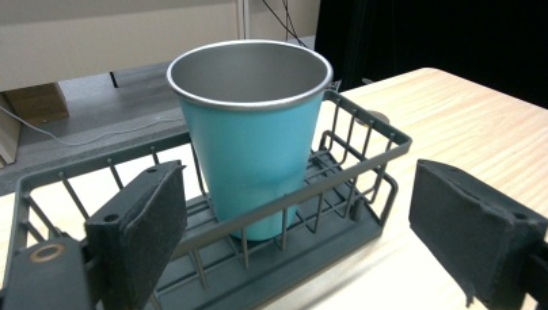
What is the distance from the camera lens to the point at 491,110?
44.6 centimetres

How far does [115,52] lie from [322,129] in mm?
1267

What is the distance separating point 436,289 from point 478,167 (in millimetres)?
184

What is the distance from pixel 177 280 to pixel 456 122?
0.415m

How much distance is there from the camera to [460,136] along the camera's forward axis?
0.392 metres

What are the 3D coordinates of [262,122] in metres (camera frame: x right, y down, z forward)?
(-0.005, -0.014, 0.130)

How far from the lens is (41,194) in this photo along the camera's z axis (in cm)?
30.1

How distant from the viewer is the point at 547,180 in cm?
32.5

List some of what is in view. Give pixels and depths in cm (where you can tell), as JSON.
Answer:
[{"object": "cup", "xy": [251, 137], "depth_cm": 13.5}, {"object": "dark wire rack", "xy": [357, 198]}]

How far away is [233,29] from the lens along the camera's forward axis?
5.030 ft

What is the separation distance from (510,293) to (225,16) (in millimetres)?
1612

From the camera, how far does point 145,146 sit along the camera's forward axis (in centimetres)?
19.7

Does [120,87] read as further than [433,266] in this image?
Yes

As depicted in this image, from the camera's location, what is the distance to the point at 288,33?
67.27 inches

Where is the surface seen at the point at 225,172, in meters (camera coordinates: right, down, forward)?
(-0.025, 0.009, 0.155)

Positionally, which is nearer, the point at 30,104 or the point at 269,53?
the point at 269,53

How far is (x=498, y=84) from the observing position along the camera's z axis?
3.300 ft

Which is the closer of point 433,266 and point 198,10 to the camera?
point 433,266
